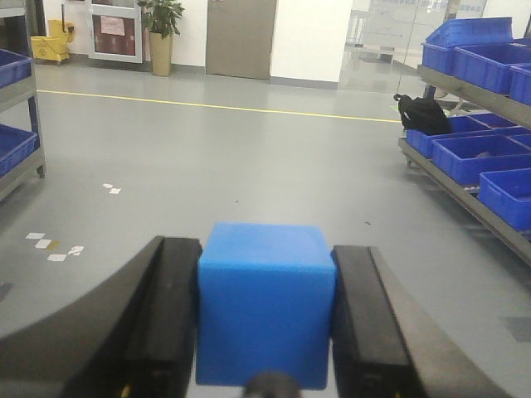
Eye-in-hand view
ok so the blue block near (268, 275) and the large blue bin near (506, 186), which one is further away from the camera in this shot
the large blue bin
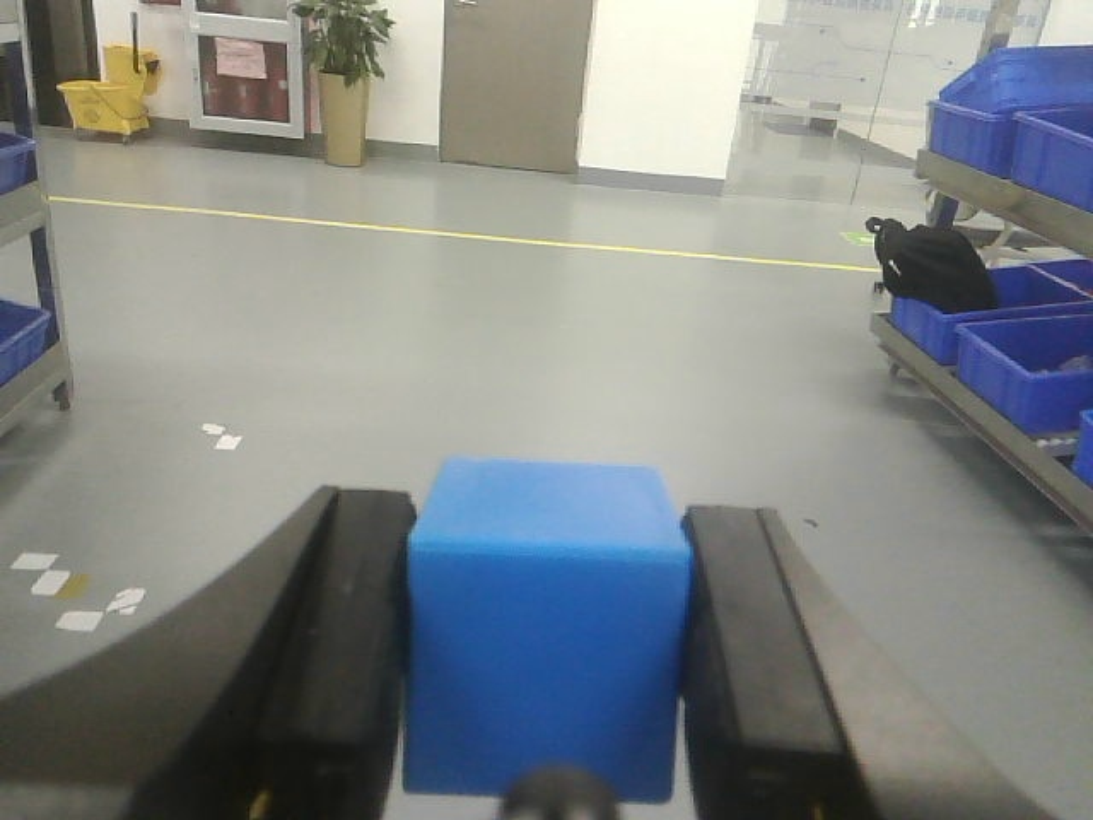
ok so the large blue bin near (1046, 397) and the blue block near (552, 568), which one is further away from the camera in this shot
the large blue bin
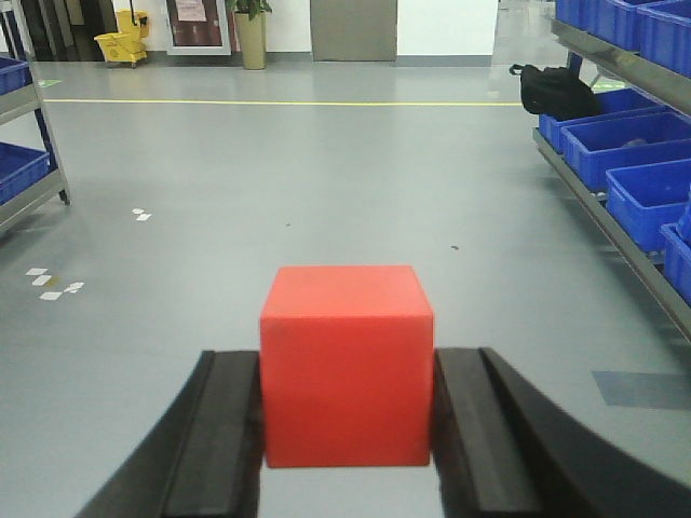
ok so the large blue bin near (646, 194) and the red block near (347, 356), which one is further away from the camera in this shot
the large blue bin
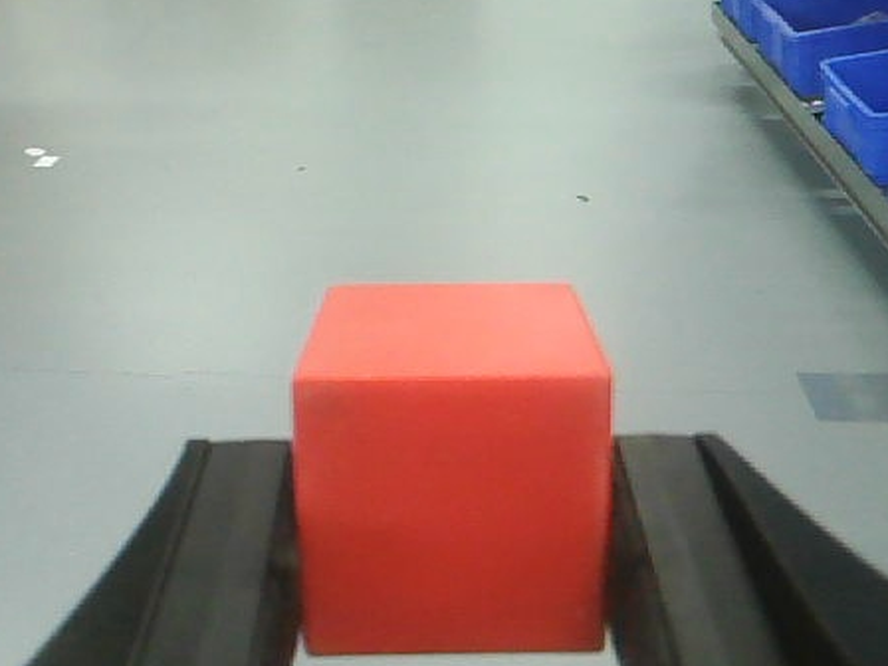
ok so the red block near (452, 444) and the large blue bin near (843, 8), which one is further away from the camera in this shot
the large blue bin
